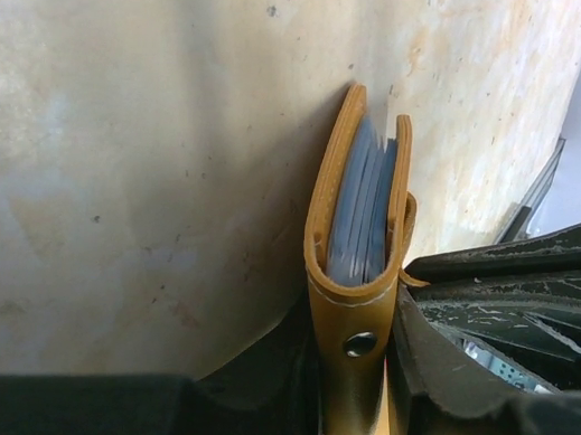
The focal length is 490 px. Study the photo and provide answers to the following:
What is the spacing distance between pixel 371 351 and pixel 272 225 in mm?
42

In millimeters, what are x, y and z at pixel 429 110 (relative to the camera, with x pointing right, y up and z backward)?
(54, 42, -185)

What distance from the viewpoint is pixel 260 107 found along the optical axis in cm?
10.4

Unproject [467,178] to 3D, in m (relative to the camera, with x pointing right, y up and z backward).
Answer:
(0.102, 0.023, -0.270)

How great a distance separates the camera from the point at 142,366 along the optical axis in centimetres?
10.1

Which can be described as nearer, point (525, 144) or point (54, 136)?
point (54, 136)

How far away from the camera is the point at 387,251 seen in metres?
0.094

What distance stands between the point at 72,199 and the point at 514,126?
1.089 ft

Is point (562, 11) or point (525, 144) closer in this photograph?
point (562, 11)

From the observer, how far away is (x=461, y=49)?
0.191 m

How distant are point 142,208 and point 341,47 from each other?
0.213 feet

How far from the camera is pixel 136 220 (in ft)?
0.288

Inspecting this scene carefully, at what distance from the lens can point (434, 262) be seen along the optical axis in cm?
14.4

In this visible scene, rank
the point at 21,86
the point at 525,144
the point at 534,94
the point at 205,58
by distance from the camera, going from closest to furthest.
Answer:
the point at 21,86, the point at 205,58, the point at 534,94, the point at 525,144

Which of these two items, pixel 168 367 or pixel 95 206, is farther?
pixel 168 367

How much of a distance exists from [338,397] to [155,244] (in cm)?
5.4

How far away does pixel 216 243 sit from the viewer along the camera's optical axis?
10.7 centimetres

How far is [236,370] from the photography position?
0.275ft

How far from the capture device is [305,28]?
0.107 meters

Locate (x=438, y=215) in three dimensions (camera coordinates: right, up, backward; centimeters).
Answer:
(7.8, 0.1, -24.7)

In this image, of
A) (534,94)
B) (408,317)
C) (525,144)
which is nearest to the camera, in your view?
(408,317)

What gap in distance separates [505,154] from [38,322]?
33.2cm

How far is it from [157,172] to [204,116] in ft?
0.045
